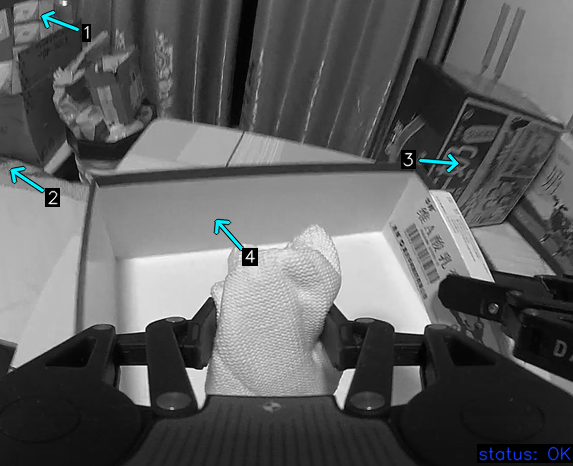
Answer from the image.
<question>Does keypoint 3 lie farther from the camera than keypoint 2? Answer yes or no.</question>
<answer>no</answer>
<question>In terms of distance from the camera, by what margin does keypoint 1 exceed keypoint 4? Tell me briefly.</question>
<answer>Close to 0.398 m.</answer>
